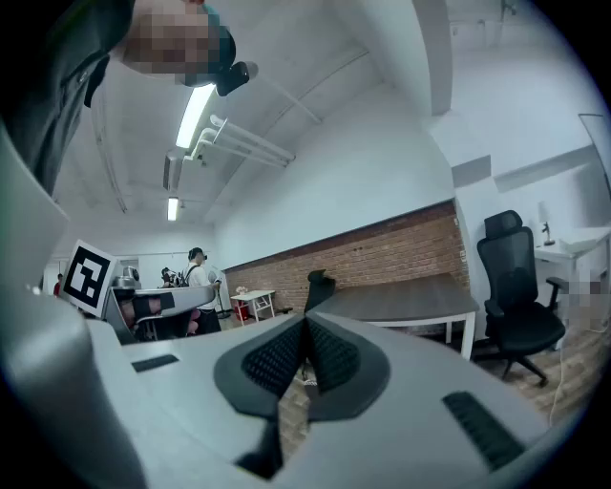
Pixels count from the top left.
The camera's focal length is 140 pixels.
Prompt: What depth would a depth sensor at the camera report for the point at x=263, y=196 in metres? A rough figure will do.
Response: ~2.6 metres

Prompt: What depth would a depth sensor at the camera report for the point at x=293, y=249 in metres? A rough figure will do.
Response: ~2.3 metres

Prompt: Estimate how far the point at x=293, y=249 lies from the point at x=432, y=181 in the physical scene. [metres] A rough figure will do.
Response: ~2.0 metres

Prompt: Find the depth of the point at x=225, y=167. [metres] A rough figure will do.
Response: ~2.4 metres

